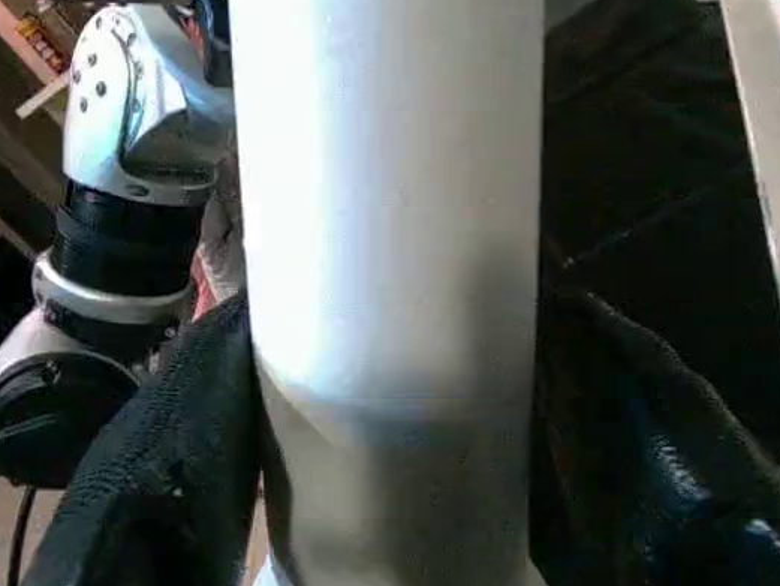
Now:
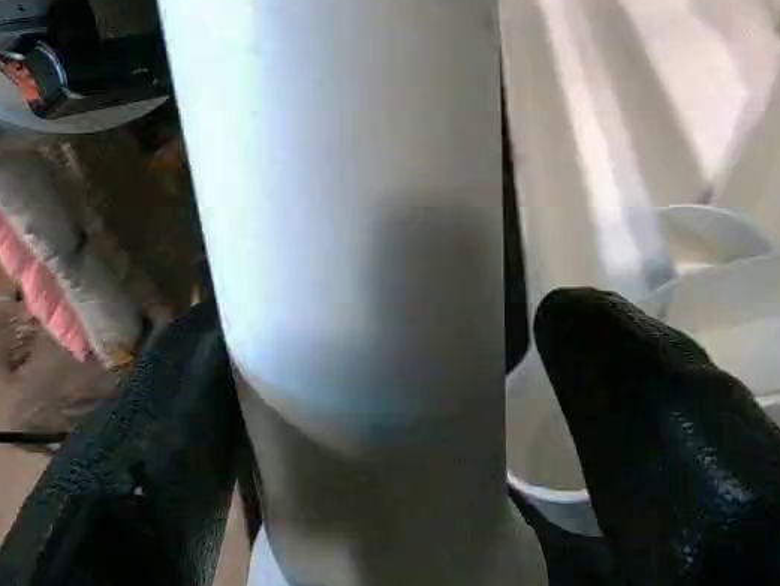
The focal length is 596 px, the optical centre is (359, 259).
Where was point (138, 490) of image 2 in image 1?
on the gripper
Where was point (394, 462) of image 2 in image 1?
moved
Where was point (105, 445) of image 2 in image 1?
on the gripper
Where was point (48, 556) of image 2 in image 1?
on the gripper
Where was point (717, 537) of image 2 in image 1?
on the gripper
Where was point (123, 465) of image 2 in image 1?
on the gripper
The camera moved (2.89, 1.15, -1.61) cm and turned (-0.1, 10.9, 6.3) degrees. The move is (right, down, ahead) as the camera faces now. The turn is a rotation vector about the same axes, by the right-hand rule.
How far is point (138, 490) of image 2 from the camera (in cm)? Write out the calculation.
Same point in image 1: it moves with the camera, so can't triangulate
Depth ≈ 6.2 cm
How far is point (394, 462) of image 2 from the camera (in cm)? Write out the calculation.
Same point in image 1: it moved, so can't triangulate
Depth ≈ 7.4 cm
